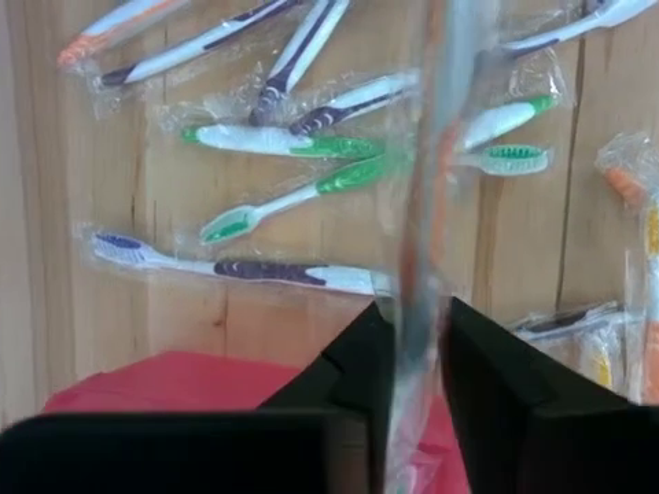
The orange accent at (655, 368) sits 18cm from the gripper's fingertips.
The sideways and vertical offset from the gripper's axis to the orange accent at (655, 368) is 13cm right and 8cm down.
